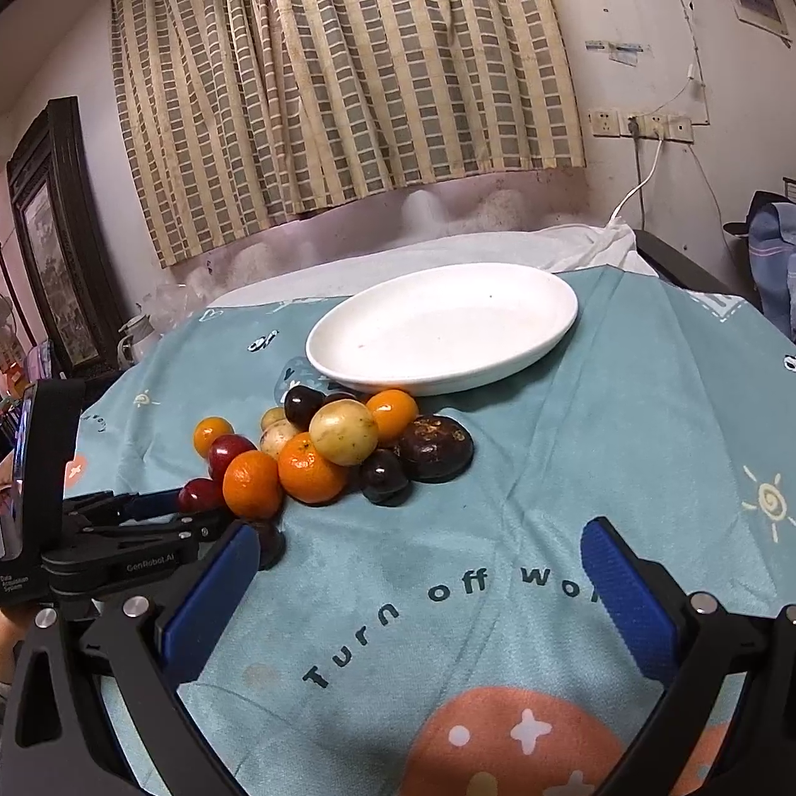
Operator: After a horizontal mirror of the image, is the wrinkled dark fruit at 383,479 found to the right or left of the red fruit at 225,448?
Robot: left
Operator: Which direction, right or left as seen by the camera, moves the red fruit at 225,448 horizontally farther from the wrinkled dark fruit at 383,479?
Robot: left
